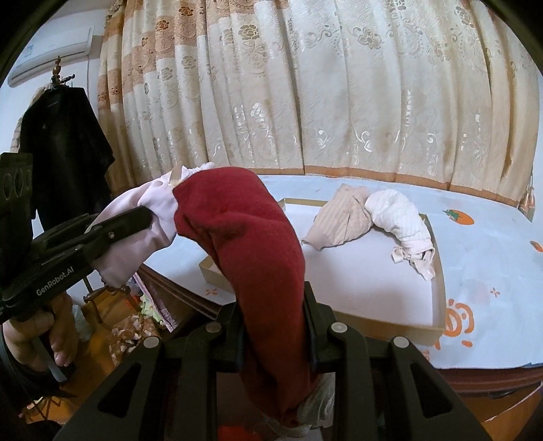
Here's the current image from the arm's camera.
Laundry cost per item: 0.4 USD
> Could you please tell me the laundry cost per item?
The laundry cost per item is 0.4 USD.
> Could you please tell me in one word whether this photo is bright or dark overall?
Bright
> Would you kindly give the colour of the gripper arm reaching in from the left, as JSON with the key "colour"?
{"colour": "black"}
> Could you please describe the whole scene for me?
A black gripper in the foreground holds a piece of dark red fabric, while another black gripper on the left holds a pale piece of fabric. Behind them, a shallow open box with crumpled fabric in it sits on a table with a patterned covering. Long curtains hang across the background, and a dark garment hangs on the left.
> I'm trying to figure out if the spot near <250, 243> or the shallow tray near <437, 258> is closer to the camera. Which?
spot near <250, 243>
